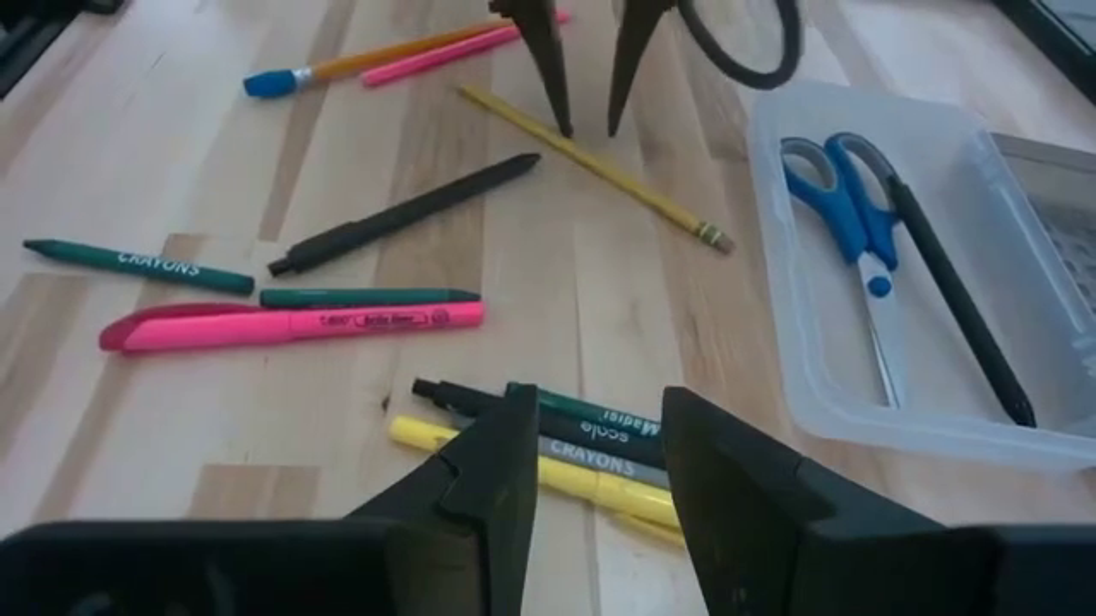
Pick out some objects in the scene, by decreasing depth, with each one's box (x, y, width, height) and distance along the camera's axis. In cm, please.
- pink highlighter: [361, 10, 209, 77], 31.4 cm
- yellow pencil: [312, 19, 200, 61], 31.1 cm
- clear plastic container: [748, 82, 348, 389], 29.4 cm
- orange paintbrush: [243, 19, 269, 79], 29.3 cm
- blue scissors: [781, 133, 125, 274], 28.6 cm
- black pen: [887, 176, 149, 252], 25.8 cm
- black pen: [267, 152, 274, 125], 23.4 cm
- green crayon: [24, 240, 231, 56], 22.0 cm
- green crayon: [259, 287, 222, 23], 21.7 cm
- green crayon: [507, 382, 154, 56], 21.2 cm
- black pen: [413, 380, 253, 91], 20.6 cm
- pink highlighter: [99, 301, 386, 51], 20.2 cm
- yellow pencil: [613, 513, 74, 35], 19.5 cm
- yellow highlighter: [389, 416, 291, 114], 19.3 cm

